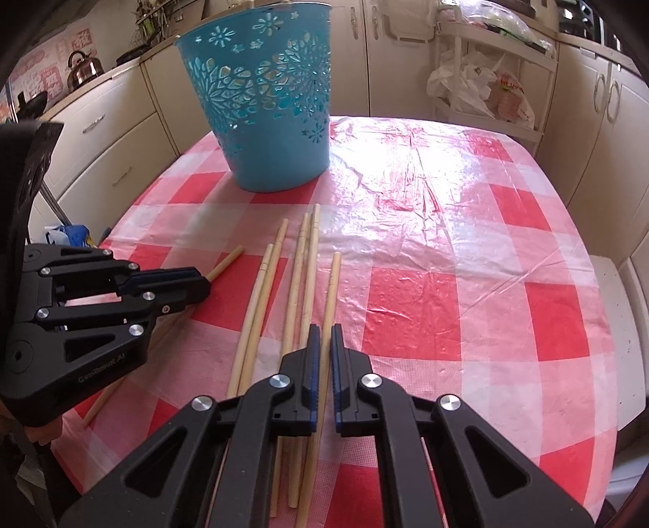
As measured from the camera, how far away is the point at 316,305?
0.467ft

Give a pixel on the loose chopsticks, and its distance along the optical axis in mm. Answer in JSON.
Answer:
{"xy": [295, 286], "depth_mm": 152}

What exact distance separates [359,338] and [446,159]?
0.210 metres

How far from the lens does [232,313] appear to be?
14.5 cm

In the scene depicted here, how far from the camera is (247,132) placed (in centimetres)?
16.1

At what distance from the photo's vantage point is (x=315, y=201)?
0.199 m

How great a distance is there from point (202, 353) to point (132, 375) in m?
0.063

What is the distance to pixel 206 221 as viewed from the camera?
0.200 meters

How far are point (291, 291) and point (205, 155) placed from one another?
0.858 ft

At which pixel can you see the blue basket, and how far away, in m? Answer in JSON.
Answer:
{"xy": [268, 114], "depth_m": 0.149}

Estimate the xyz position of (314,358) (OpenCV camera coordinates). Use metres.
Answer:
(-0.005, 0.034, 0.094)

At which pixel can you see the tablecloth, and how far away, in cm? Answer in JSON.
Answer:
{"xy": [446, 260], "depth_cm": 15.0}

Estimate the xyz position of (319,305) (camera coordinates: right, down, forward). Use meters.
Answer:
(-0.004, 0.019, 0.142)

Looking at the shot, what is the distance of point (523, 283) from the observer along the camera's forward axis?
13.1cm

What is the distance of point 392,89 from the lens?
2.404ft

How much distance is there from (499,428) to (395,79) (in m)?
1.007

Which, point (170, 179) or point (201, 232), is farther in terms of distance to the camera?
point (170, 179)

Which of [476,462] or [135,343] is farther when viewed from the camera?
[135,343]

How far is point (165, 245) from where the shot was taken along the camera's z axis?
0.620 ft

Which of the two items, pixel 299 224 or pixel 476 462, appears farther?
pixel 299 224
